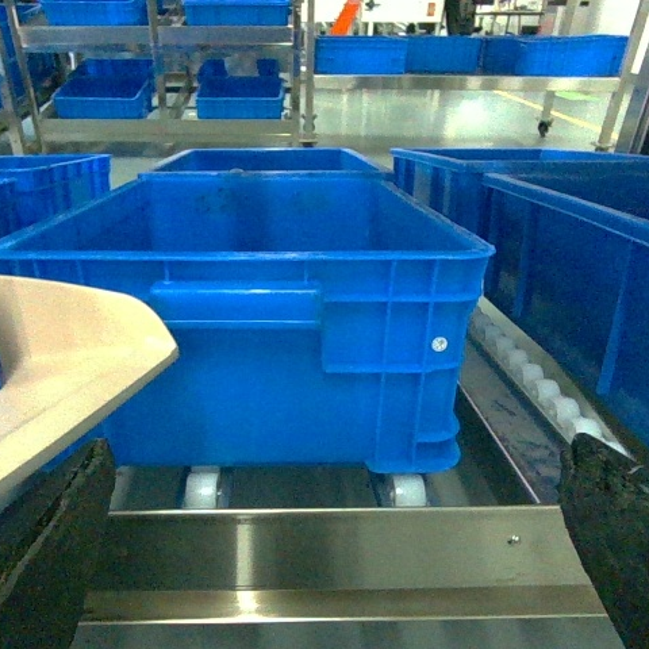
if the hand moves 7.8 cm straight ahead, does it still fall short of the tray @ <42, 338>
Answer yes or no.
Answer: Yes
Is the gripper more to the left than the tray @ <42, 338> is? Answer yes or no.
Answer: No
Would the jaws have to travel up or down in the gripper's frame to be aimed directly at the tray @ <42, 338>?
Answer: Down
